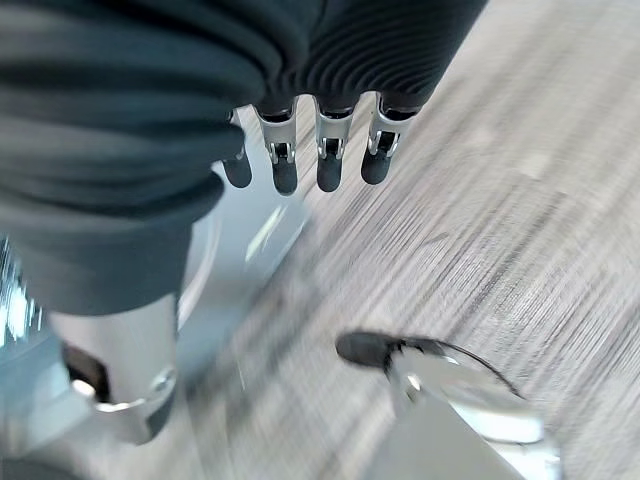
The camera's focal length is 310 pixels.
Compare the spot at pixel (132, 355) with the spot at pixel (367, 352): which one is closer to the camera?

The spot at pixel (132, 355)

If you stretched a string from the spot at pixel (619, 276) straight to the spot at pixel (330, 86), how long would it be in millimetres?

Approximately 670 millimetres

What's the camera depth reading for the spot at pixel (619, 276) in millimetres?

Approximately 512 millimetres

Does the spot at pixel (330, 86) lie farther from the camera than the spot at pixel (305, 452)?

No

